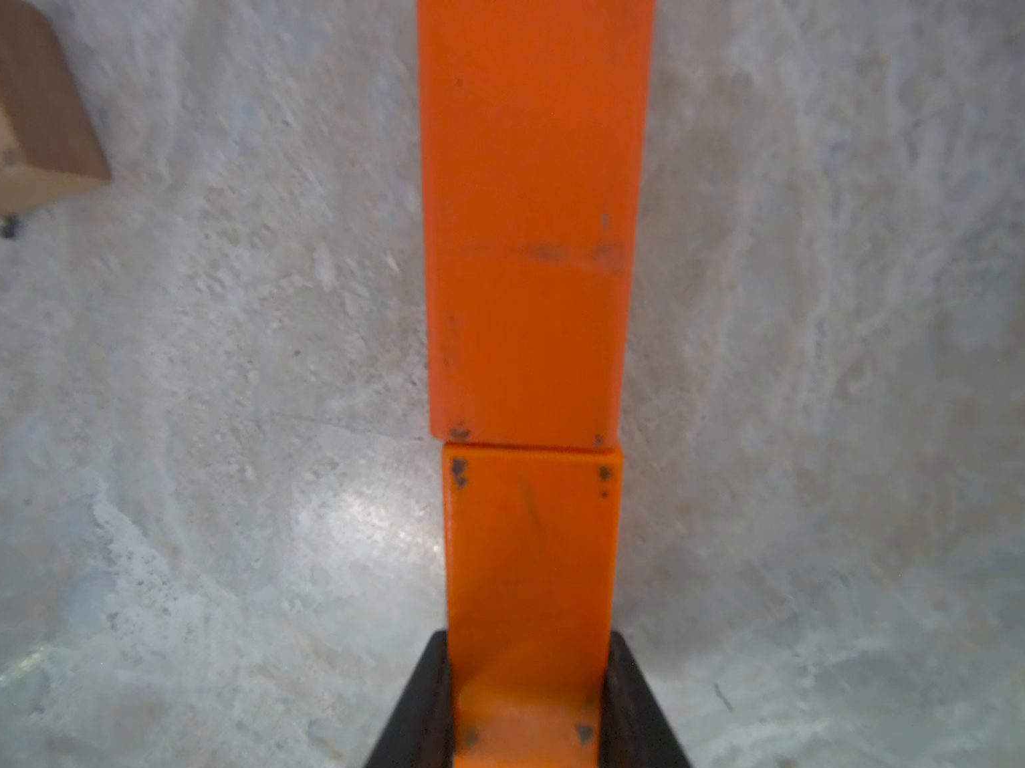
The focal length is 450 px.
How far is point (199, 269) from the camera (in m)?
0.082
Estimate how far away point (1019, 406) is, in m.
0.078
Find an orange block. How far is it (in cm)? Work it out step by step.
Position in the image: (531, 505)
Edges: (449, 623), (610, 623)
Apparent span = 610 − 449 = 161 px
Real span ≈ 2.8 cm
Distance from the camera = focal length × real span ÷ apparent span = 450 × 2.8 ÷ 161 = 7.8 cm
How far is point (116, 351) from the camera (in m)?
0.087
